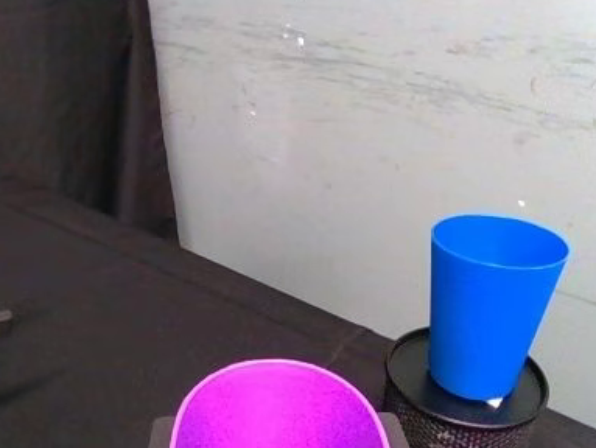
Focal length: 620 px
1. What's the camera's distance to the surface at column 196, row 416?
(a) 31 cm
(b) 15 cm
(b)
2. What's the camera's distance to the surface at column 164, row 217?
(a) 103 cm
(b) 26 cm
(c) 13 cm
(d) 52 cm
(a)
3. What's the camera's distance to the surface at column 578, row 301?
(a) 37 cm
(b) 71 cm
(b)
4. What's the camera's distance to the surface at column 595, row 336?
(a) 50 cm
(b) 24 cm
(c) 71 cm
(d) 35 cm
(c)
